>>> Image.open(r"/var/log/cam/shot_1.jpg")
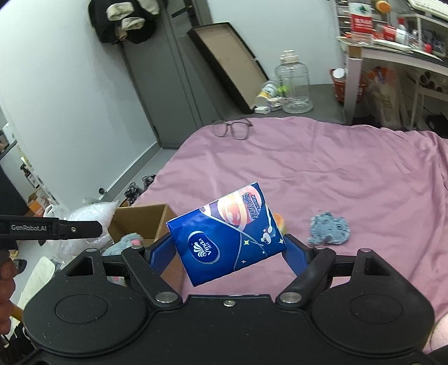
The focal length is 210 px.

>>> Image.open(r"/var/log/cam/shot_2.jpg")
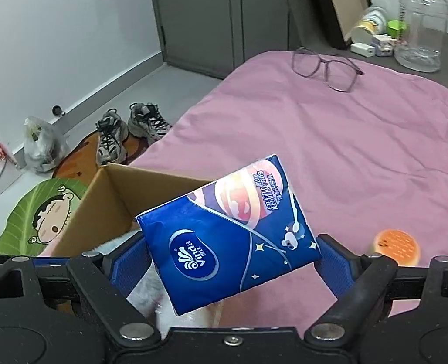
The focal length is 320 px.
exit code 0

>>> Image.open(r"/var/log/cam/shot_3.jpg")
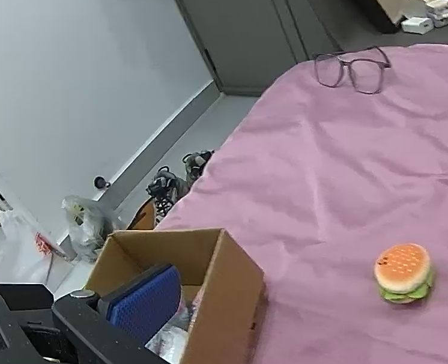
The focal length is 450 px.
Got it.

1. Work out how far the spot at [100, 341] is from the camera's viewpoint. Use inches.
About 3.0 in.
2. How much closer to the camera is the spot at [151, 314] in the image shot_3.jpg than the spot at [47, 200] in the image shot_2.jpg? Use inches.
36.1 in.
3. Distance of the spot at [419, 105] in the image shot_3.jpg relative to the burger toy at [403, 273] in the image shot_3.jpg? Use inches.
About 10.8 in.
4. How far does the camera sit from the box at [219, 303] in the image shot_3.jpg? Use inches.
About 14.8 in.
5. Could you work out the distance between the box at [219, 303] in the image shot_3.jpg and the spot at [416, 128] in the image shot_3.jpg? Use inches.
About 12.6 in.
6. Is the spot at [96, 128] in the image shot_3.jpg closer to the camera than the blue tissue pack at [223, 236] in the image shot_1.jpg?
No.
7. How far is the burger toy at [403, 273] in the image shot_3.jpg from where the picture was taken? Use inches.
About 13.9 in.
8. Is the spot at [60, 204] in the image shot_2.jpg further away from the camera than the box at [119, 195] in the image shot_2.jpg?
Yes.
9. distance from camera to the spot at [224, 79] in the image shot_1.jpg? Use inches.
About 29.3 in.
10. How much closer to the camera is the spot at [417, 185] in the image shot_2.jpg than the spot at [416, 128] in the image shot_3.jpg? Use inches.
5.7 in.
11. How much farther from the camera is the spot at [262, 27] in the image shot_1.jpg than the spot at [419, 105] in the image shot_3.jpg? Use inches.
11.4 in.
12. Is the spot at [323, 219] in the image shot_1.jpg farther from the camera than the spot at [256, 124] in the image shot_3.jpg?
No.
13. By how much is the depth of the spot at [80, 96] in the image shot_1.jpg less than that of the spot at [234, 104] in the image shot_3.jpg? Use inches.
28.7 in.
